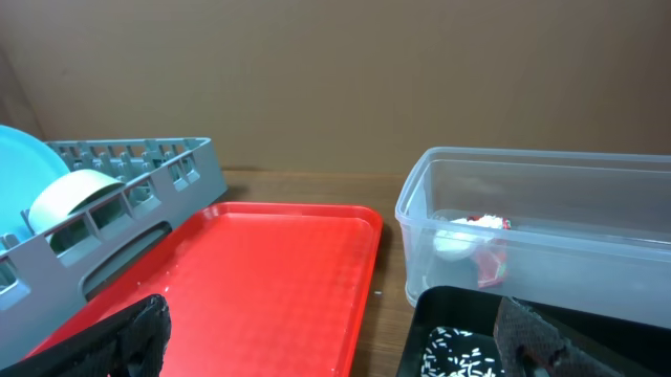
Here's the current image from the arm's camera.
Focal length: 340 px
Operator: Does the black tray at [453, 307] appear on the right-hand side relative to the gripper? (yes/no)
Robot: Yes
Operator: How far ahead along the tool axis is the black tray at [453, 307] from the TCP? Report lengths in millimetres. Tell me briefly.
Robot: That'd be 156 mm.
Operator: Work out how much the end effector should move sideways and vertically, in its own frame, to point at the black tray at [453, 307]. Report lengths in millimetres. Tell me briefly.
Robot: Shift 105 mm right and 148 mm down.
